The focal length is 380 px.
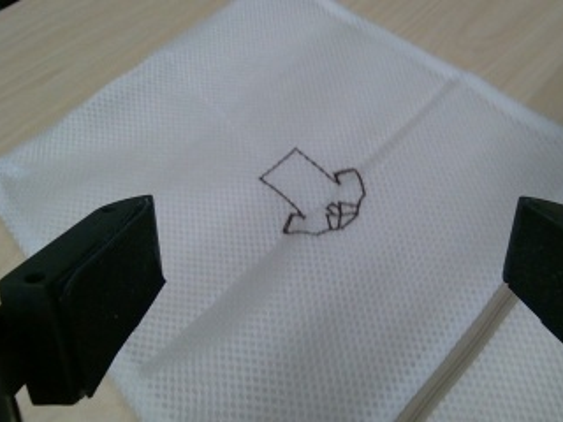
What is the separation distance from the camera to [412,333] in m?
0.203

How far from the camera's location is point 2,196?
0.272 meters

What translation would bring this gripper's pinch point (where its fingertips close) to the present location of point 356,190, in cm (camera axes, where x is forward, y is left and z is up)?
(13.6, -3.1, 1.5)

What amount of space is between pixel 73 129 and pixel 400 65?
0.254 metres

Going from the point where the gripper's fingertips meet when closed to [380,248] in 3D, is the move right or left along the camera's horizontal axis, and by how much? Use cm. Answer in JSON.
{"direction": "right", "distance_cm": 4.2}

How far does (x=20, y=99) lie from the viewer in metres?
0.314

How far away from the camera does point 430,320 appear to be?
0.205 meters

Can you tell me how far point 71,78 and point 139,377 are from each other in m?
0.244

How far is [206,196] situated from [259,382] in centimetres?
12.0

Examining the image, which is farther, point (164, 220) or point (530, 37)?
point (530, 37)

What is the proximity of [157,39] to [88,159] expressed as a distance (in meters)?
0.126

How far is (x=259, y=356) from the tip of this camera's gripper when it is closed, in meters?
0.127

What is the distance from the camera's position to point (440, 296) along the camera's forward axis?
0.210 m

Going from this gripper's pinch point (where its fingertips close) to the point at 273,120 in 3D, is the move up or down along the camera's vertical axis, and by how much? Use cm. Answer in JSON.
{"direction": "up", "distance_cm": 6.8}

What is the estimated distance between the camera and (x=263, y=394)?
0.199 m

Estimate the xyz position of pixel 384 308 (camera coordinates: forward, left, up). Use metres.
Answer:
(0.211, -0.058, -0.055)

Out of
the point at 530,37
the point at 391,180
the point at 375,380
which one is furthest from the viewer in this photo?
the point at 530,37

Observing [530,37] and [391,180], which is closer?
[391,180]

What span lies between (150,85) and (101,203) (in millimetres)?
106

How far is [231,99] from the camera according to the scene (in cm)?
29.3

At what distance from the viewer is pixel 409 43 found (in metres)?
0.305

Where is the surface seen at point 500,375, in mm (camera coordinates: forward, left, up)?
(189, -113, -85)

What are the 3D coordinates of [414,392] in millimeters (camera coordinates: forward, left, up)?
(190, -68, -93)

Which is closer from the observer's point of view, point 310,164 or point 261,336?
point 261,336

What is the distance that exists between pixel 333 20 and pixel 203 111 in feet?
0.463

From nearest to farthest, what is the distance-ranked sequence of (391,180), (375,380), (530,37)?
(375,380)
(391,180)
(530,37)

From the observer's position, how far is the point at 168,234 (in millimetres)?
246
